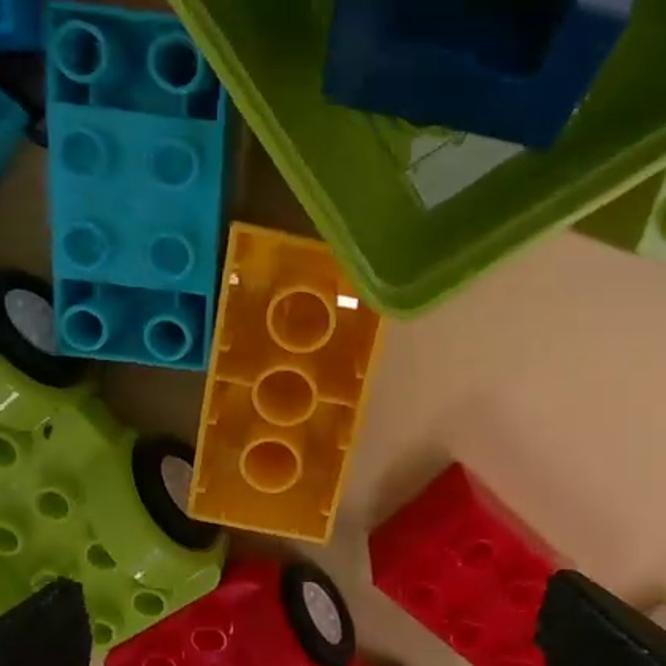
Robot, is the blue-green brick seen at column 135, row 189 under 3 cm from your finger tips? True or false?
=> False
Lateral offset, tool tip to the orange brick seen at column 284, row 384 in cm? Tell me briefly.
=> Close to 0.6 cm to the left.
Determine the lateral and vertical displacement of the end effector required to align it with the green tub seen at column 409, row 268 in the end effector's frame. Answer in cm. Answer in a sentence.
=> The gripper should go 1.5 cm to the right and 4.5 cm up.
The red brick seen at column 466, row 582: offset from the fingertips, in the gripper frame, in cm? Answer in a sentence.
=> Shift 3.7 cm to the right, 3.6 cm down and 4.3 cm forward.
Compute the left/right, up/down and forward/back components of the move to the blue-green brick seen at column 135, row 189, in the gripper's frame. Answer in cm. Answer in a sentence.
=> Move 3.3 cm to the left, 5.5 cm up and 4.9 cm forward.
